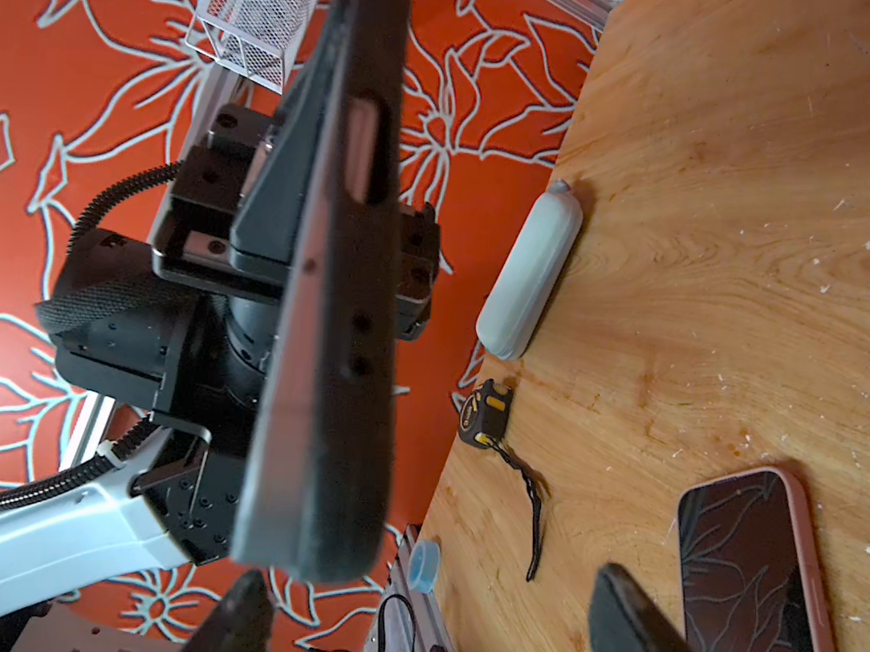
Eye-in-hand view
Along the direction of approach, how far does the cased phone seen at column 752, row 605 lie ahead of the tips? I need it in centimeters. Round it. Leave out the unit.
10
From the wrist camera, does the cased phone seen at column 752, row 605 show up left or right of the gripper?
right
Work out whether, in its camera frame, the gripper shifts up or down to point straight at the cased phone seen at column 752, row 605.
down
